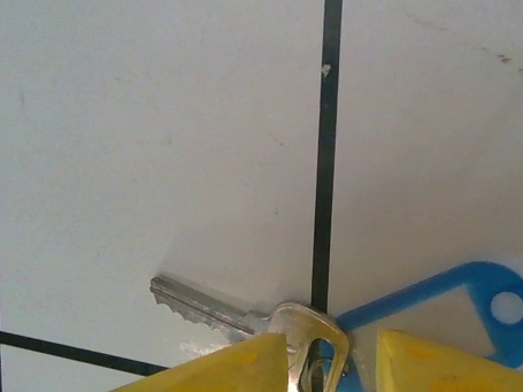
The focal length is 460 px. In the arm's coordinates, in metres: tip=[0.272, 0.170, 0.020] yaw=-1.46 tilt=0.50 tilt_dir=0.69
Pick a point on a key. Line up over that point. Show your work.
Key: pixel (243, 316)
Going straight down, the gripper lands at: (342, 339)
Gap right in the picture ≈ -0.025 m
Gap up in the picture ≈ 0.003 m
Picture right, in the arm's axes = (cos(yaw), sin(yaw)) = (cos(-1.46), sin(-1.46)) = (0.111, -0.994)
Picture up, in the arm's axes = (-sin(yaw), cos(yaw)) = (0.994, 0.111)
Move = gap right × picture right + gap up × picture up = -0.025 × (0.111, -0.994) + 0.003 × (0.994, 0.111) = (0.000, 0.025) m
Goal = tip + move = (0.272, 0.170) + (0.000, 0.025) = (0.272, 0.195) m
Distance to move = √(0.000² + 0.025²) = 0.025 m
Lined up before the move (within 0.02 m)? 0.025 ≥ 0.02, so no
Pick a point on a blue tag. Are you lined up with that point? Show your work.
Blue tag: pixel (460, 314)
Going straight down, the gripper lands at: (342, 339)
Gap right in the picture ≈ 0.026 m
Gap up in the picture ≈ 0.007 m
Picture right, in the arm's axes = (cos(yaw), sin(yaw)) = (cos(-1.46), sin(-1.46)) = (0.111, -0.994)
Picture up, in the arm's axes = (-sin(yaw), cos(yaw)) = (0.994, 0.111)
Move = gap right × picture right + gap up × picture up = 0.026 × (0.111, -0.994) + 0.007 × (0.994, 0.111) = (0.010, -0.025) m
Goal = tip + move = (0.272, 0.170) + (0.010, -0.025) = (0.282, 0.145) m
Distance to move = √(0.010² + (-0.025)²) = 0.027 m
Lined up (within 0.02 m)? 0.027 ≥ 0.02, so no
